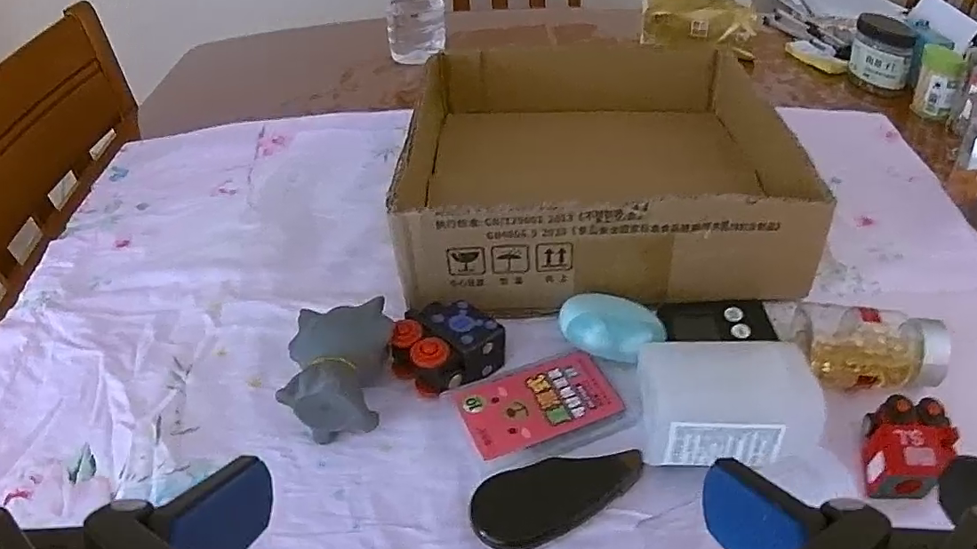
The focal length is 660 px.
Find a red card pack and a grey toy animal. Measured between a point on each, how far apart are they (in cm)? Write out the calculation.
Red card pack: pixel (532, 405), depth ≈ 33.1 cm
Grey toy animal: pixel (340, 348), depth ≈ 32.8 cm
Gap across the image ≈ 10.1 cm
Depth gap = 33.1 − 32.8 = 0.3 cm
Distance = √(gap across the image² + depth gap²) = √(10.1² + 0.3²) = 10.1 cm
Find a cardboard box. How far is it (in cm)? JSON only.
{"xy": [621, 168], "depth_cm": 48.6}
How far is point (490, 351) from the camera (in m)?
0.348
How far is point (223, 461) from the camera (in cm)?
32.0
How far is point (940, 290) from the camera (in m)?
0.390
